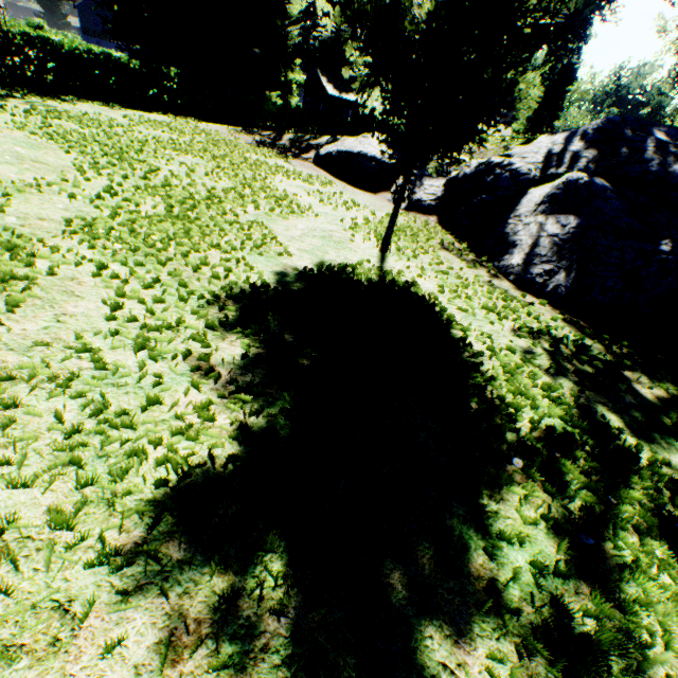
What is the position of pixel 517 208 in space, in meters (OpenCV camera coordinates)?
(3.62, -2.65, 6.88)

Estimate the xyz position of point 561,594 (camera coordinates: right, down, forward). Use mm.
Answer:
(1143, 1311, 1737)

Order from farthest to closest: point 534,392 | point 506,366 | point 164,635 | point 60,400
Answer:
point 506,366, point 534,392, point 60,400, point 164,635

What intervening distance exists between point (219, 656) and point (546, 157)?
31.3ft

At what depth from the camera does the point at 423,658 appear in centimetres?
147

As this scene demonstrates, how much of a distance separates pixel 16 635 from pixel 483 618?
1922 millimetres

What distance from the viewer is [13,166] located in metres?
5.04

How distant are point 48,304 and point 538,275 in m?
6.54

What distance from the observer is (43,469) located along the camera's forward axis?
5.46ft

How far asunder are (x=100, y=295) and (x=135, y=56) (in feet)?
96.5

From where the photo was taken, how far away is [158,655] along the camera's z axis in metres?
1.26

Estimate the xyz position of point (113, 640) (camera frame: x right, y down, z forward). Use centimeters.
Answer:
(-84, 112, 126)

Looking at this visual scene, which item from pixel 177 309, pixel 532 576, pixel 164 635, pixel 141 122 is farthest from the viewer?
pixel 141 122

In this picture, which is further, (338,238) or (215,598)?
(338,238)

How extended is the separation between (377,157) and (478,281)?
6498 mm

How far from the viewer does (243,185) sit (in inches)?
277

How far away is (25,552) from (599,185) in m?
8.10

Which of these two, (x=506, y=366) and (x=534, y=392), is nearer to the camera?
(x=534, y=392)

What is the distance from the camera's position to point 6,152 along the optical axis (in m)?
5.41

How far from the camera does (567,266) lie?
5586mm

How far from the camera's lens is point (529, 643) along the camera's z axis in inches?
61.7

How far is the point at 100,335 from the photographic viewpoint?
8.67ft

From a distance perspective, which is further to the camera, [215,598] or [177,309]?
[177,309]
